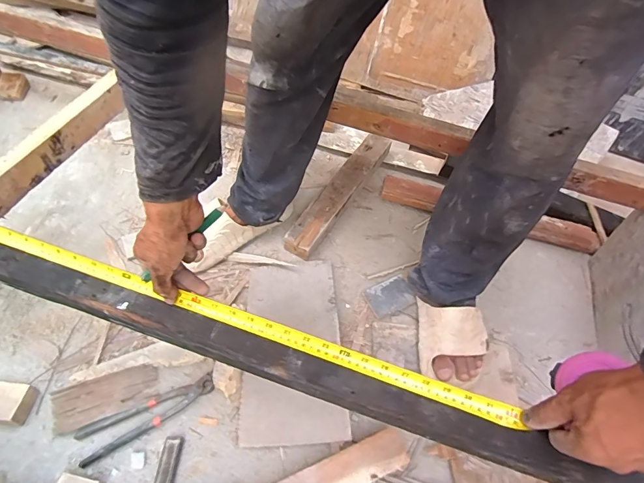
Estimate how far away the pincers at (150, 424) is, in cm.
63.2
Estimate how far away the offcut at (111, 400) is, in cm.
64.9
